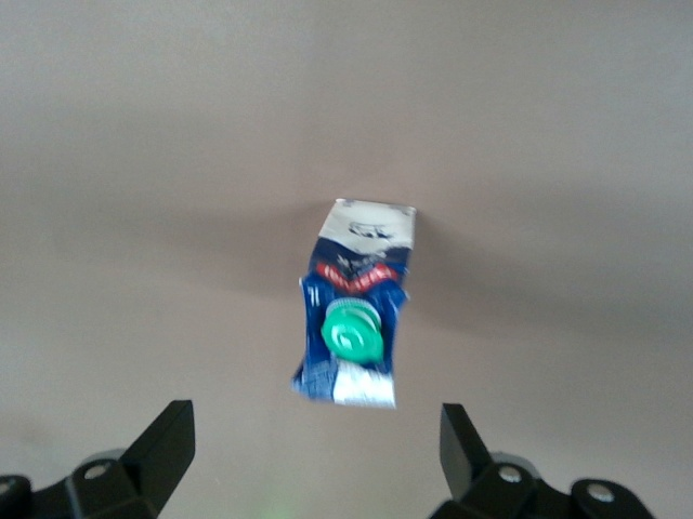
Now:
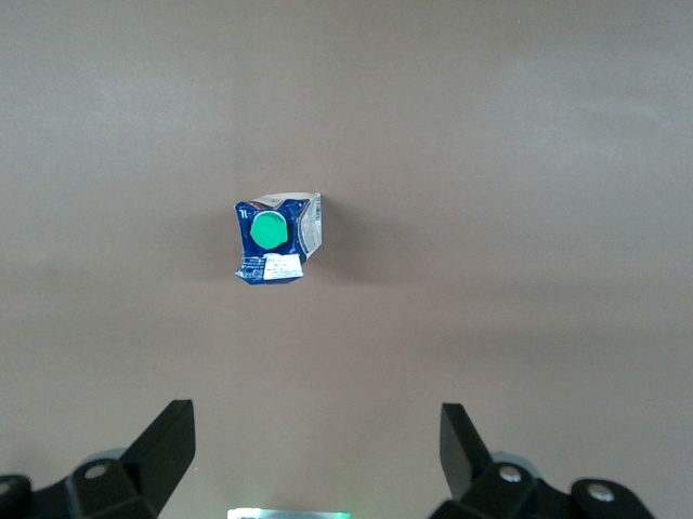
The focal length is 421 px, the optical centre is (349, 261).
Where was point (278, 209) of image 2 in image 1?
[370, 292]
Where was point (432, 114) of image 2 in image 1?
[608, 113]
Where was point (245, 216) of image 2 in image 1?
[316, 302]
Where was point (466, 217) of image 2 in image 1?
[614, 269]
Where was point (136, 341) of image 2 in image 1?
[160, 347]
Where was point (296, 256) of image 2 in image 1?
[388, 376]
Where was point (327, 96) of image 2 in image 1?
[450, 67]
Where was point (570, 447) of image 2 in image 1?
out of view
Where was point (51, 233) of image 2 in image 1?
[59, 208]
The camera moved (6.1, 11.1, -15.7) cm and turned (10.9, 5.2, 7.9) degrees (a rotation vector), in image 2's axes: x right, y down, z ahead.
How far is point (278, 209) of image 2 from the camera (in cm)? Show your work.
Same point in image 1: (370, 292)
Lens distortion: small
Corrected for the turn = (370, 292) rotated by (-10.9, -5.2, -7.9) degrees = (342, 374)
Shift in y = 374 - 209 = 165 px
Pixels from centre = 374 - 261 = 113 px
Depth = (focal length × move down - pixels from centre × move ahead) / shift = (421 × 11.1 - 113 × (-15.7)) / 165 = (4673.1 - (-1774.1)) / 165 = 6447.2 / 165 = 39.1 cm
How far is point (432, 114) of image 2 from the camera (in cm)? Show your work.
Same point in image 1: (608, 113)
Lens distortion: small
Corrected for the turn = (608, 113) rotated by (-10.9, -5.2, -7.9) degrees = (532, 175)
Shift in x = 532 - 432 = 100 px
Pixels from centre = 532 - 349 = 183 px
Depth = (focal length × move right - pixels from centre × move ahead) / shift = (421 × 6.1 - 183 × (-15.7)) / 100 = (2568.1 - (-2873.1)) / 100 = 5441.2 / 100 = 54.4 cm
